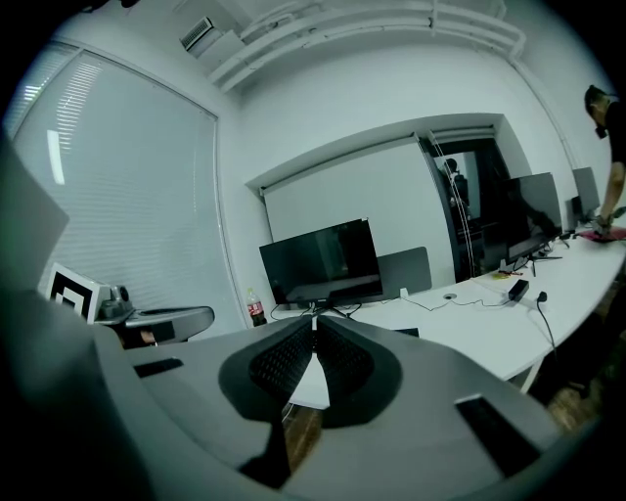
Of pixel [283, 204] and pixel [333, 165], the one sitting further away is pixel [283, 204].
Measured from the camera, pixel [430, 128] is 733 millimeters away.
Straight-line distance, pixel [335, 189] to pixel [333, 165]: 190 millimeters.
distance from pixel [379, 172] to pixel [397, 188] is roughly 168 millimeters
By my estimate, pixel [397, 188] is 881 millimeters from the camera.
